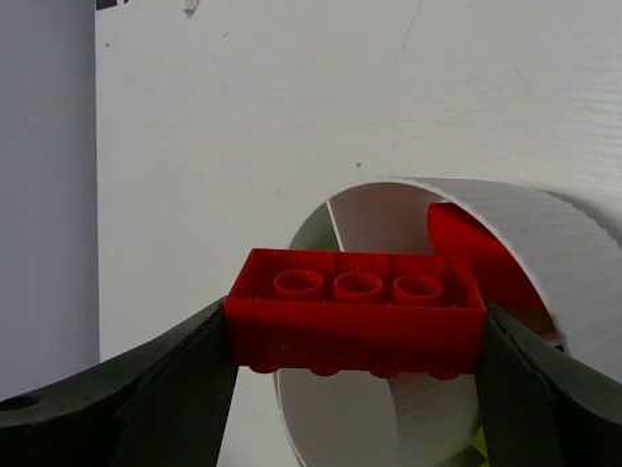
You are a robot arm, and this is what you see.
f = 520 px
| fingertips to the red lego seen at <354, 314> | 2 cm. |
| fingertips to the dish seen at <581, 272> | 7 cm. |
